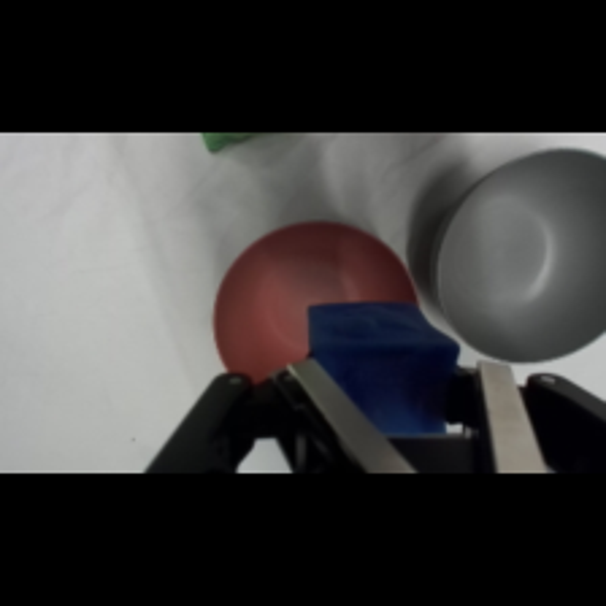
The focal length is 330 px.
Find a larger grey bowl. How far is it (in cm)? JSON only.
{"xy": [520, 271], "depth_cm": 32.1}
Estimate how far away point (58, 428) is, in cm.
35.9
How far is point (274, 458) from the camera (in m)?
0.375
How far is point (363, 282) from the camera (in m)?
0.317
